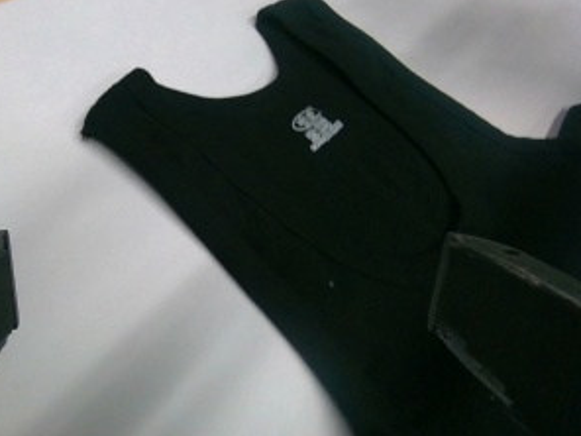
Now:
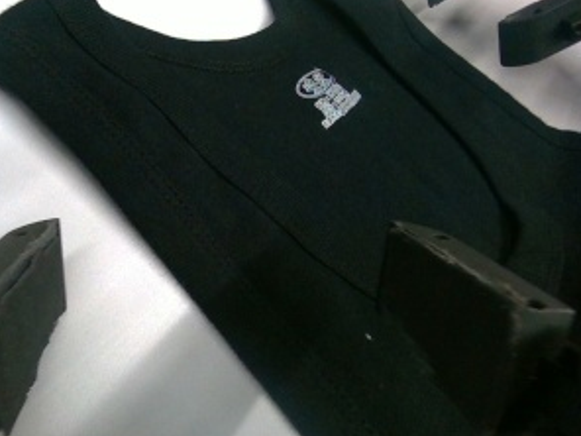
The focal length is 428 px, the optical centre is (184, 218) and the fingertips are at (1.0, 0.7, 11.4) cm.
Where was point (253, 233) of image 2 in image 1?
[257, 222]
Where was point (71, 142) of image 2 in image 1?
[145, 173]
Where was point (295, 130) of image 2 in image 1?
[290, 155]
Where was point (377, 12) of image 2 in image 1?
[360, 59]
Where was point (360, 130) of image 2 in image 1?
[340, 150]
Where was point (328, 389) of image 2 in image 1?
[300, 312]
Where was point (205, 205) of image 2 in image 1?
[226, 206]
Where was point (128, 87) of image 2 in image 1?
[177, 136]
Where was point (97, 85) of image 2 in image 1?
[158, 137]
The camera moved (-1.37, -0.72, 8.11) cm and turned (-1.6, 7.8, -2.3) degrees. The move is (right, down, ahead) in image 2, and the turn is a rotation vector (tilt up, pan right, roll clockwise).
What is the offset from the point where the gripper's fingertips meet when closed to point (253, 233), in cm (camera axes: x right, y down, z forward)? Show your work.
Match in image 1: (257, 222)
Lens distortion: small
With the camera's turn undone = (257, 222) rotated by (1.6, -7.8, 2.3) degrees = (198, 212)
Disparity in x = 198 − 253 = -55 px
Pixels from centre = 198 − 184 = 14 px
Depth = (focal length × move right − pixels from centre × move ahead) ÷ disparity = (428 × (-1.37) − 14 × 8.11) ÷ (-55) = (-586.36 − 113.54) ÷ (-55) = -699.9 ÷ (-55) = 12.7 cm
Right of the camera = (x − centre x) × depth ÷ focal length = (253 − 184) × 12.7 ÷ 428 = 2.0 cm
Down from the camera = (y − centre y) × depth ÷ focal length = (233 − 218) × 12.7 ÷ 428 = 0.4 cm
From the fingertips = (right, down, depth) − fingertips = (2.0, 0.4, 12.7) − (1.0, 0.7, 11.4) = (1.0, -0.3, 1.3) cm
Is that point where the fingertips would close? maybe
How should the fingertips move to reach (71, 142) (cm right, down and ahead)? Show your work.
Match in image 1: (145, 173)
Lens distortion: small
With the camera's turn undone = (145, 173) rotated by (1.6, -7.8, 2.3) degrees = (87, 157)
Disparity in x = 87 − 71 = 16 px
Pixels from centre = 87 − 184 = -97 px
Depth = (focal length × move right − pixels from centre × move ahead) ÷ disparity = (428 × (-1.37) − (-97) × 8.11) ÷ 16 = (-586.36 − (-786.67)) ÷ 16 = 200.31 ÷ 16 = 12.5 cm
Right of the camera = (x − centre x) × depth ÷ focal length = (71 − 184) × 12.5 ÷ 428 = -3.3 cm
Down from the camera = (y − centre y) × depth ÷ focal length = (142 − 218) × 12.5 ÷ 428 = -2.2 cm
From the fingertips = (right, down, depth) − fingertips = (-3.3, -2.2, 12.5) − (1.0, 0.7, 11.4) = (-4.3, -2.9, 1.1) cm
Is that point where the fingertips would close? no
